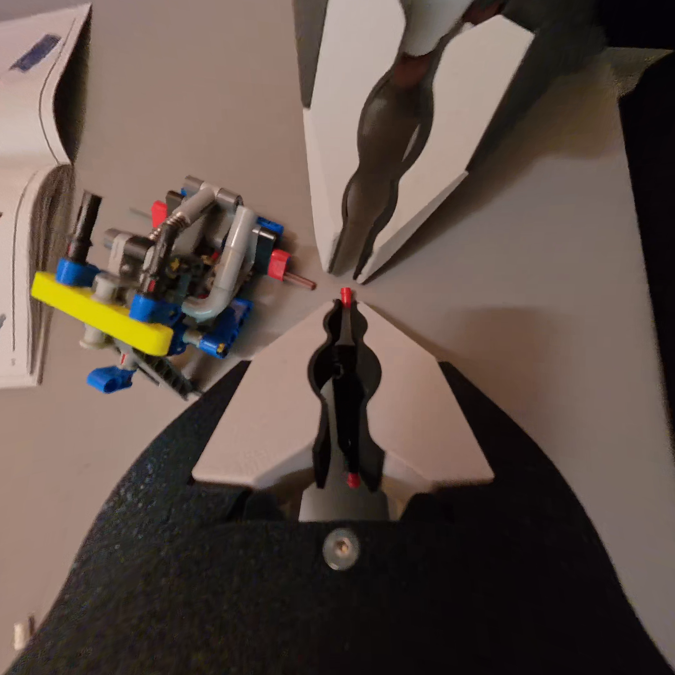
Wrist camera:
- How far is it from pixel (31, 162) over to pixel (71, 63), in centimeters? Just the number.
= 8.2
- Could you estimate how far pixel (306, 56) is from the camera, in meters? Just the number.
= 0.101
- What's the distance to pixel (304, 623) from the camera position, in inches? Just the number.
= 1.7
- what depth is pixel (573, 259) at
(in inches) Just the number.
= 5.8
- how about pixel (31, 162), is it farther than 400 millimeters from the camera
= No.
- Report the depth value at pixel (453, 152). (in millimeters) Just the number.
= 114
